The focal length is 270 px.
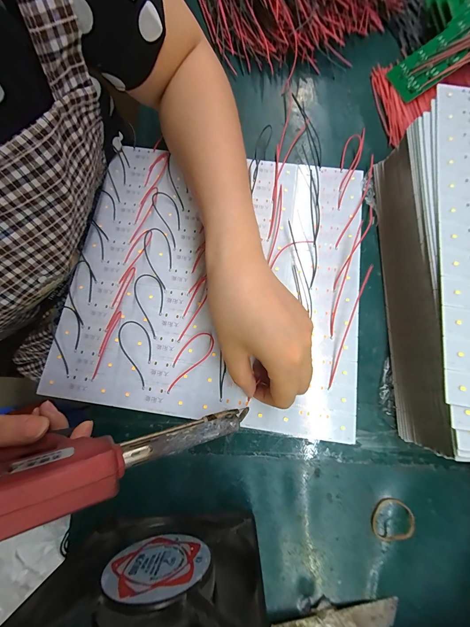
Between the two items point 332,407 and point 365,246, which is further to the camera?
point 365,246

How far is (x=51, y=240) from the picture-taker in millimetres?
213

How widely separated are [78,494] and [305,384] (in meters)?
0.155

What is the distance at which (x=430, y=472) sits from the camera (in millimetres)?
222

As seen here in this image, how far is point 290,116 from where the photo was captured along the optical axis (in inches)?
12.63

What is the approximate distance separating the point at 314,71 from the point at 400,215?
22.1 centimetres

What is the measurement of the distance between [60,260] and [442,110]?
35.8 centimetres

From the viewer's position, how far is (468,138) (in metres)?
0.233

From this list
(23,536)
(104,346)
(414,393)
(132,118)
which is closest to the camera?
(414,393)

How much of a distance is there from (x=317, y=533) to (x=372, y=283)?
0.221 meters

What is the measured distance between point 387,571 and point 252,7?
0.585 metres

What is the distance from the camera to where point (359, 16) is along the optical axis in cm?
32.9

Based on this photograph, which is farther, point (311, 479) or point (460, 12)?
point (460, 12)

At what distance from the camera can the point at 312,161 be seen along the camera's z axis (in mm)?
298

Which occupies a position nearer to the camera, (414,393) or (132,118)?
(414,393)

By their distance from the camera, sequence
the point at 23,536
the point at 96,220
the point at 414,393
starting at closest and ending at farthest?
1. the point at 414,393
2. the point at 96,220
3. the point at 23,536

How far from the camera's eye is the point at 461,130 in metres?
0.234

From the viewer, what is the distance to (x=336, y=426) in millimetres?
229

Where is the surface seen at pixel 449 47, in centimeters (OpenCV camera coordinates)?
(23.3, -29.0, 29.4)

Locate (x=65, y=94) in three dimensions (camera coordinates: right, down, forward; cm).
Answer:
(-11.1, -14.3, 17.6)

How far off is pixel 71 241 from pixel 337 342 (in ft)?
0.827

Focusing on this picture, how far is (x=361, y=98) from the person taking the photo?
322 mm

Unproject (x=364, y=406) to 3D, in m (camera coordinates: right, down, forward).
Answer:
(0.112, 0.080, 0.234)
